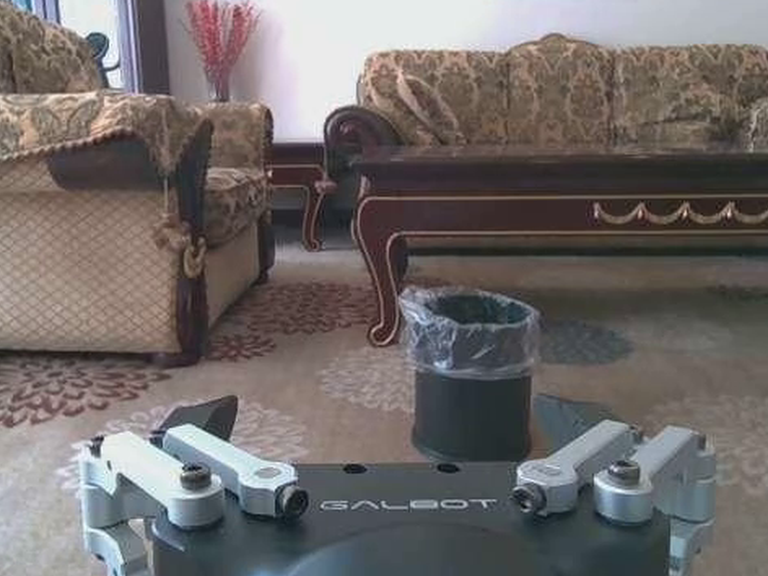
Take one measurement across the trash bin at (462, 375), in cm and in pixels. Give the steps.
Physical size ≈ 19.4 cm
Edges: (415, 375), (531, 375)
Size in the image = 531 - 415 = 116 px
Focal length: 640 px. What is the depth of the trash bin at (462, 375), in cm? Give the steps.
Depth = focal length × physical size / size in the image = 640 × 19.4 / 116 = 107.0 cm
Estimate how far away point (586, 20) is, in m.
3.36
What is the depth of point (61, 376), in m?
1.54
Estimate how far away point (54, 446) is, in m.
1.21
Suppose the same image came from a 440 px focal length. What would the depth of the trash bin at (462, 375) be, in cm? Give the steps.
Depth = focal length × physical size / size in the image = 440 × 19.4 / 116 = 73.6 cm
